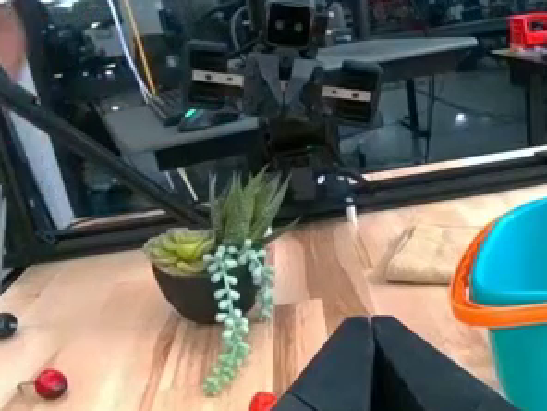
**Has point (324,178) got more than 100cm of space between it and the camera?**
no

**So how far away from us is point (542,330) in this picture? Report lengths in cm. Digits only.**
29.4

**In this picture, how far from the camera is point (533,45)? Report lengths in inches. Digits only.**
99.7

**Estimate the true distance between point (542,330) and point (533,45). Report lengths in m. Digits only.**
2.556

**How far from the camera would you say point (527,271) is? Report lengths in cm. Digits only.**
41.1

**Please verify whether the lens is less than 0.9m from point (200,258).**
yes

